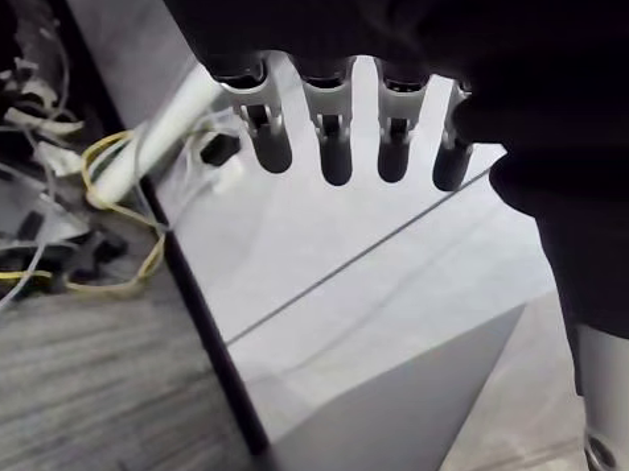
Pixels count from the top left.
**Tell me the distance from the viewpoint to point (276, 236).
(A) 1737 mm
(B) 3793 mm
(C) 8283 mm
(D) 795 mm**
D

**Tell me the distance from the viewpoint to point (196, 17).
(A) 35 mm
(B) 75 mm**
B

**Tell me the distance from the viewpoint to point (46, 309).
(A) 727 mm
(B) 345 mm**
A

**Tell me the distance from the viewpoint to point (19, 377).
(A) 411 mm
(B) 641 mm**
B

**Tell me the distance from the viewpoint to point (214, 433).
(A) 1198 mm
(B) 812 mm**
B

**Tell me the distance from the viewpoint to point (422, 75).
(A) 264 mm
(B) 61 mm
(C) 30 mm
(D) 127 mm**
D

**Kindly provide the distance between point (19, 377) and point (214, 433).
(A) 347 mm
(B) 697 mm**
A

